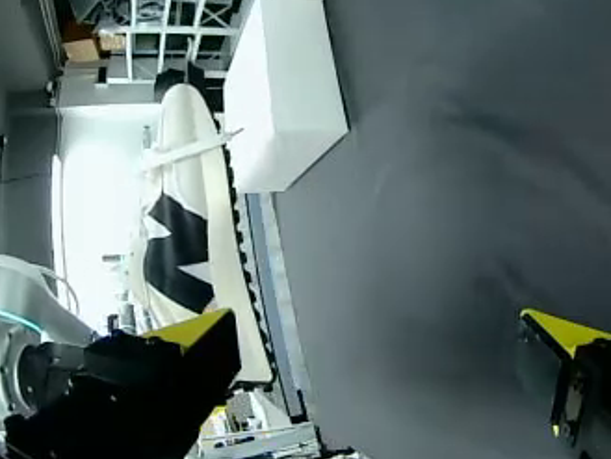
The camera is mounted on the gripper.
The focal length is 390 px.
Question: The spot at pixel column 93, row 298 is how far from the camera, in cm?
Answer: 446.0 cm

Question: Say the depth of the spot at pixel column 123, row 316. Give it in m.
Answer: 1.627 m

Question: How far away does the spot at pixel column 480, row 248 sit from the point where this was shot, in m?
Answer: 0.414 m

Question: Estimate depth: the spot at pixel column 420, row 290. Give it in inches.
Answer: 20.9 in

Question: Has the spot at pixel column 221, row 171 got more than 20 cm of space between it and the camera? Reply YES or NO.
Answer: YES

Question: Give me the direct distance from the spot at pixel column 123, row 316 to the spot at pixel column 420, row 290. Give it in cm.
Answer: 152.1 cm

